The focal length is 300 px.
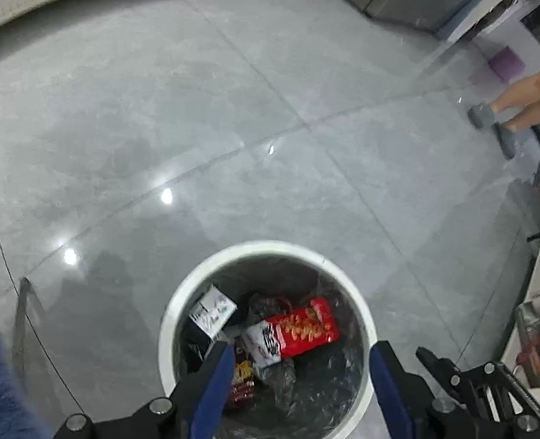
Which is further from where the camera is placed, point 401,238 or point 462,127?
point 462,127

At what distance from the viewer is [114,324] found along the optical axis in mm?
457

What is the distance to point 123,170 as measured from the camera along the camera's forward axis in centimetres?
57.8

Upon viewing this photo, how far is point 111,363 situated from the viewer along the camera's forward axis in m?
0.426

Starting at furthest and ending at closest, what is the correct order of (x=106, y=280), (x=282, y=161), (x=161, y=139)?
(x=282, y=161), (x=161, y=139), (x=106, y=280)

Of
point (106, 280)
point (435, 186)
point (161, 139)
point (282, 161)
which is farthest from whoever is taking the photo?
point (435, 186)

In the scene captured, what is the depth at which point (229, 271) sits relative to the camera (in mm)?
321

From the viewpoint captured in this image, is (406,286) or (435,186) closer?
(406,286)

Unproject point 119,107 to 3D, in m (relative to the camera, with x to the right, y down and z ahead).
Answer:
(-0.363, -0.281, 0.635)

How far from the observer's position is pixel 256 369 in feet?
1.287

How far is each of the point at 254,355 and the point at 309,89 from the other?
774mm

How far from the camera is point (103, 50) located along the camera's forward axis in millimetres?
694

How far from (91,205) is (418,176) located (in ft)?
2.994

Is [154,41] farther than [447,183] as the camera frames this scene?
No

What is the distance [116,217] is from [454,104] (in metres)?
1.560

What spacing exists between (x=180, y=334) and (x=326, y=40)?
1.182 m

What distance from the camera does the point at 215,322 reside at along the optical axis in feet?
1.016

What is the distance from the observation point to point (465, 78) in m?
1.601

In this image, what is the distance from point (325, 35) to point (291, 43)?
0.761 feet

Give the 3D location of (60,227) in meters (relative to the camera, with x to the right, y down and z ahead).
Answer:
(-0.408, -0.002, 0.488)

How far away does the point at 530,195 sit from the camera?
4.379 feet

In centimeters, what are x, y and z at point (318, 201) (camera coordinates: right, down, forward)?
(11.3, -4.4, 70.6)

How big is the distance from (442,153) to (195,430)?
1207 millimetres
